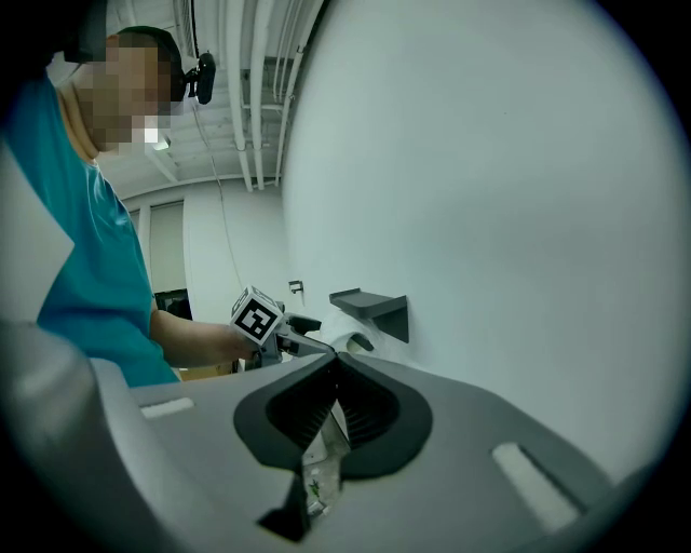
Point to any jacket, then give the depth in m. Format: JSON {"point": null, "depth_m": null}
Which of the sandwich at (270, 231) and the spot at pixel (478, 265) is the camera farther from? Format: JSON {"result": null}
Along the viewing direction, how far away is the spot at pixel (243, 191) in m? Format: JSON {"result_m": 2.094}
